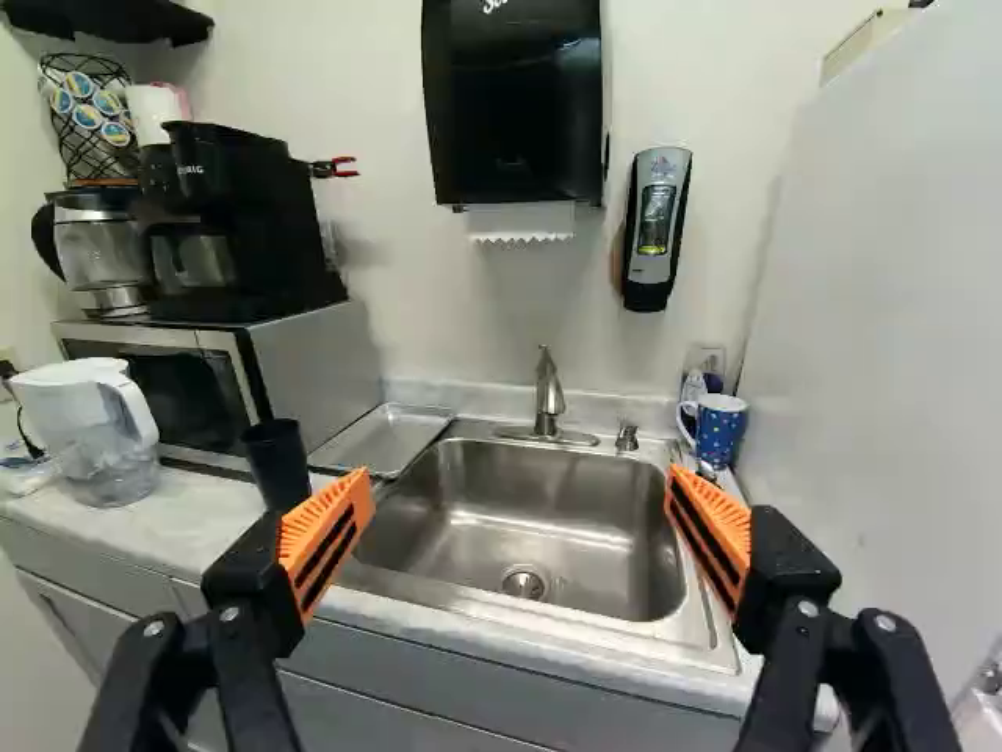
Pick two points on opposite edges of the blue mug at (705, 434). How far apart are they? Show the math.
Real span ≈ 13.7 cm
Endpoints: (698, 457), (718, 395)
Apparent span = √((718 − 698)² + (457 − 395)²) = 65 px
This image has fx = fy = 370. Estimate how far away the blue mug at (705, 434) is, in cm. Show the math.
Depth = focal length × real span / apparent span = 370 × 13.7 / 65 = 78.0 cm
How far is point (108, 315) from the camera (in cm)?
73.3
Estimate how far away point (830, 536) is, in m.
0.44
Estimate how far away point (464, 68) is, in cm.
57.9
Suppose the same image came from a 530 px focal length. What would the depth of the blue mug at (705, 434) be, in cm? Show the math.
Depth = focal length × real span / apparent span = 530 × 13.7 / 65 = 111.7 cm
